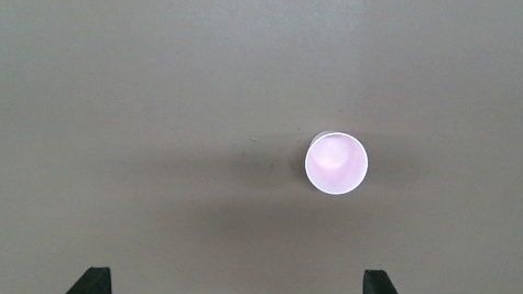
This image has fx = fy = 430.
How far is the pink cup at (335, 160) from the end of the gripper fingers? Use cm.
43.9 cm
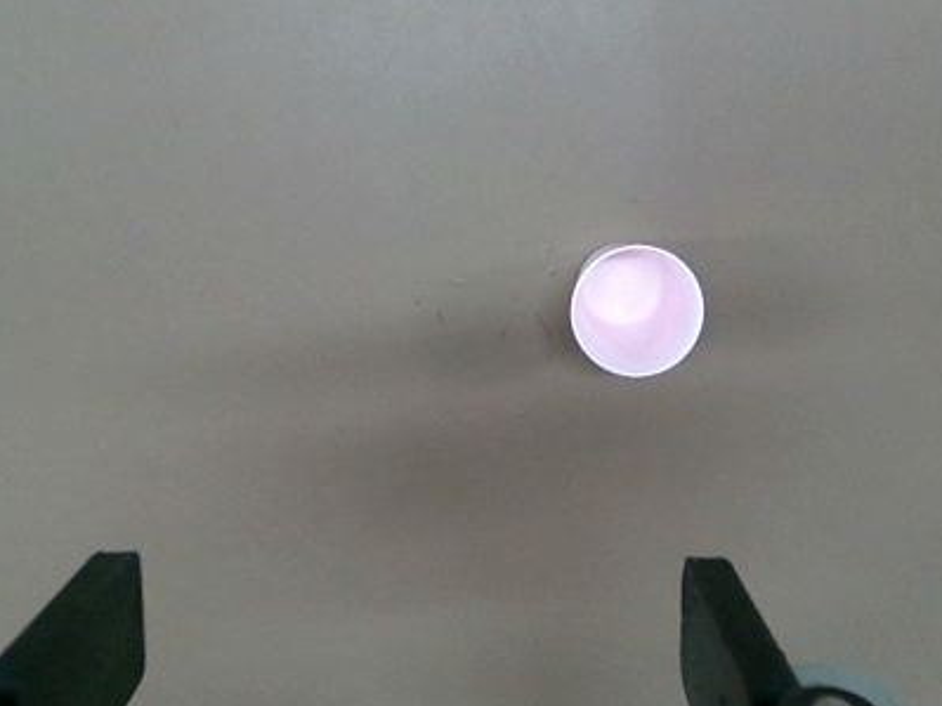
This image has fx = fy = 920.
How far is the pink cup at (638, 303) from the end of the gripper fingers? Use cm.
44.5 cm
